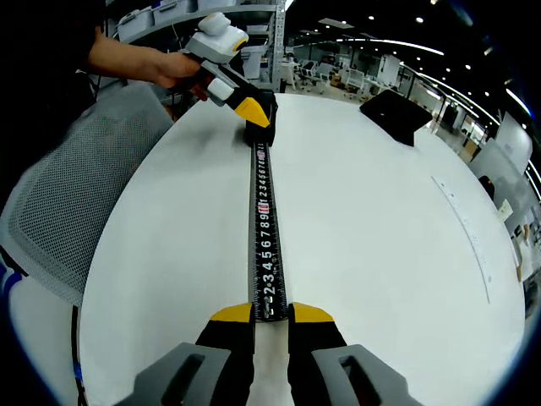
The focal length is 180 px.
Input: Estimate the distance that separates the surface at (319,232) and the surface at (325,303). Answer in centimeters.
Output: 7 cm.
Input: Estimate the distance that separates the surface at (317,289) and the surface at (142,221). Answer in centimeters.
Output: 20 cm.
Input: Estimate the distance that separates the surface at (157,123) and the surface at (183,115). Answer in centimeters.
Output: 10 cm.
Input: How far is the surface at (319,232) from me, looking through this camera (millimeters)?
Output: 175 mm.
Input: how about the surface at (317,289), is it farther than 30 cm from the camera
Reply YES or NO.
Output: NO.
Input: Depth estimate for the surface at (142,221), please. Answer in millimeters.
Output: 169 mm.
